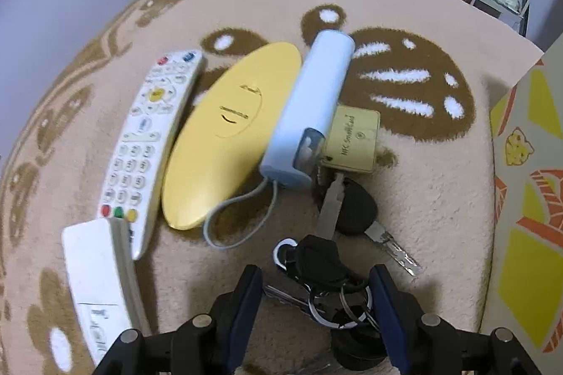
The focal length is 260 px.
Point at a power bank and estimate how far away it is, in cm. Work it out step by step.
Position in the image: (309, 108)
Edge pixels: (287, 100), (333, 116)
Apparent size = √((333 − 287)² + (116 − 100)²) = 49 px
Actual size ≈ 2.7 cm
Depth = focal length × actual size ÷ apparent size = 260 × 2.7 ÷ 49 = 14.3 cm
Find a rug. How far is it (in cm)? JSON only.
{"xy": [424, 191], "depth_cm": 14.3}
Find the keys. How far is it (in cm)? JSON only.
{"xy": [331, 283], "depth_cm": 11.2}
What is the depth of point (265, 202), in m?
0.139
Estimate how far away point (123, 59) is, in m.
0.169
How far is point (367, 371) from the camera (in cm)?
11.6
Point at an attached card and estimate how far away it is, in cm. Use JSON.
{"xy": [353, 139], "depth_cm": 14.8}
